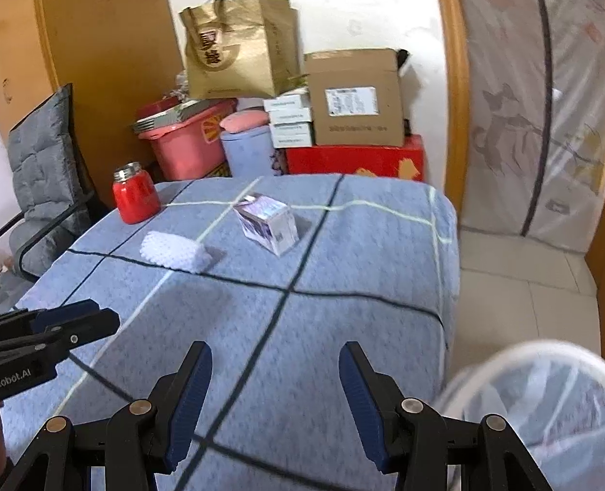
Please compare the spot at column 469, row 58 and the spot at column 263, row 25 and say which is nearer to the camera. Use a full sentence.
When the spot at column 469, row 58 and the spot at column 263, row 25 are compared by distance to the camera, the closer is the spot at column 263, row 25.
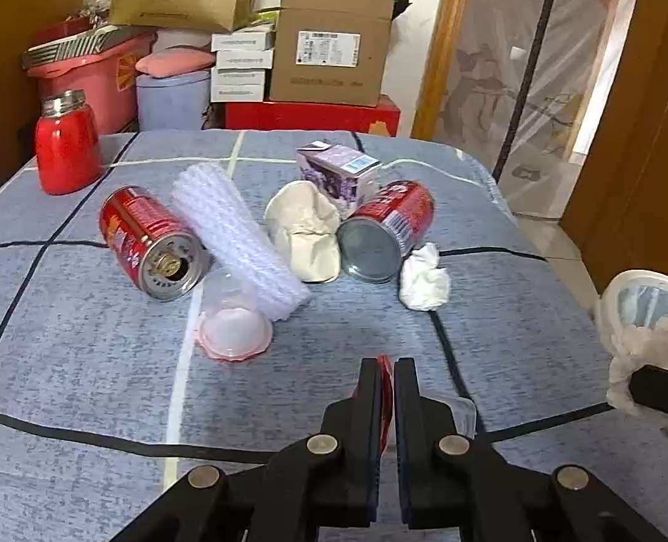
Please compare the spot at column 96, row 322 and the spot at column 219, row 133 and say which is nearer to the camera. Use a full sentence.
When the spot at column 96, row 322 and the spot at column 219, row 133 are compared by distance to the camera, the closer is the spot at column 96, row 322.
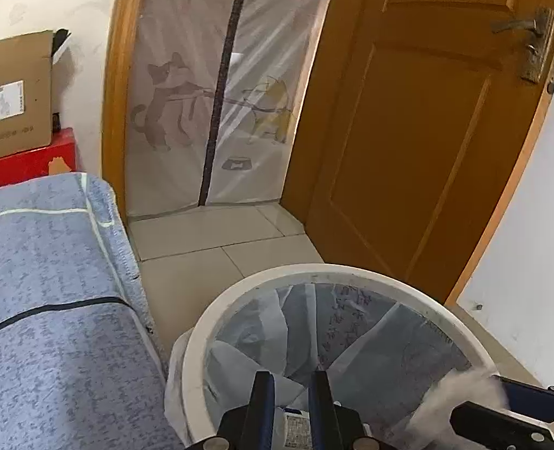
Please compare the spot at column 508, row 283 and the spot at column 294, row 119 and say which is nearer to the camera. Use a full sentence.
When the spot at column 508, row 283 and the spot at column 294, row 119 are compared by distance to the camera, the closer is the spot at column 508, row 283.
